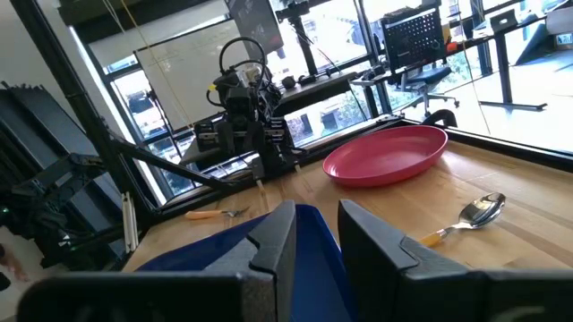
The lateral move that lines the hand up with the spoon at pixel (482, 210) is 22cm right.
Along where the gripper points, the separation between its tips and the spoon at pixel (482, 210) is 21cm.
